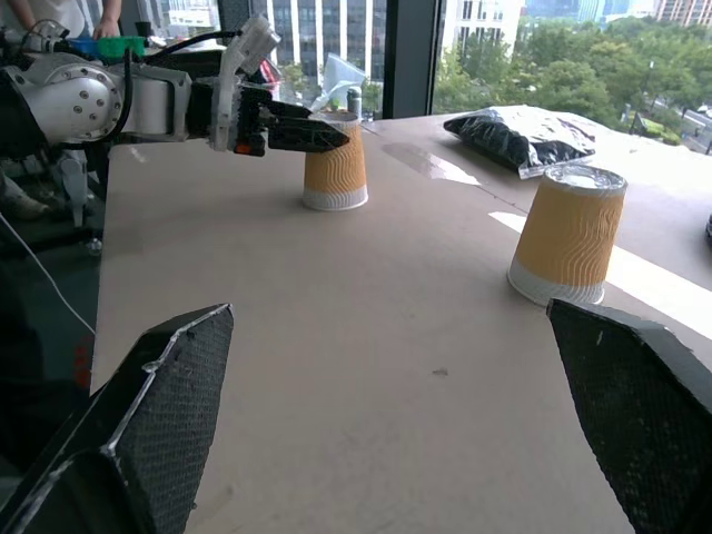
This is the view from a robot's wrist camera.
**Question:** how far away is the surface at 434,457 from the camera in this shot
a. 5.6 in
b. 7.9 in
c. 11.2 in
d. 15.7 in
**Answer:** b

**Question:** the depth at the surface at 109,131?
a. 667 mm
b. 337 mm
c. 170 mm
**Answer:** b

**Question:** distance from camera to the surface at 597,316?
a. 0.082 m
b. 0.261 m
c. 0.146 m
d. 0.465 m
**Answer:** a

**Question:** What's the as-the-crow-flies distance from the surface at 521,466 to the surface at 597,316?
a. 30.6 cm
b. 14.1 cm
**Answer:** b

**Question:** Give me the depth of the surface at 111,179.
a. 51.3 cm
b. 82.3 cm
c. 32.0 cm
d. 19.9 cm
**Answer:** a

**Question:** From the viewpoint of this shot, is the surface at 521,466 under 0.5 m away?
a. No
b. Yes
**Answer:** b

